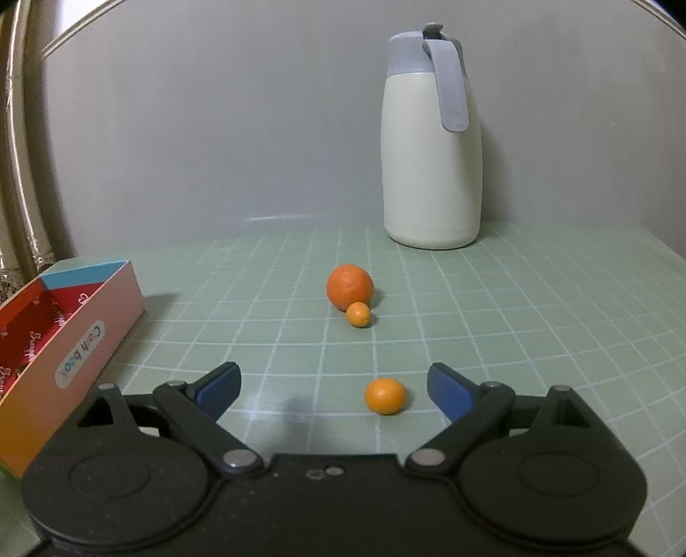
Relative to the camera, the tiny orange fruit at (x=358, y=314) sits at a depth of 10 in.
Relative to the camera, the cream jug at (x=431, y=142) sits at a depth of 12 in.
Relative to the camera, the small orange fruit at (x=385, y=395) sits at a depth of 7 in.
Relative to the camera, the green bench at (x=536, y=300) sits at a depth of 10 in.
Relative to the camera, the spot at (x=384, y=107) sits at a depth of 13 in.
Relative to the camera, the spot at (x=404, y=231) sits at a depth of 15 in.
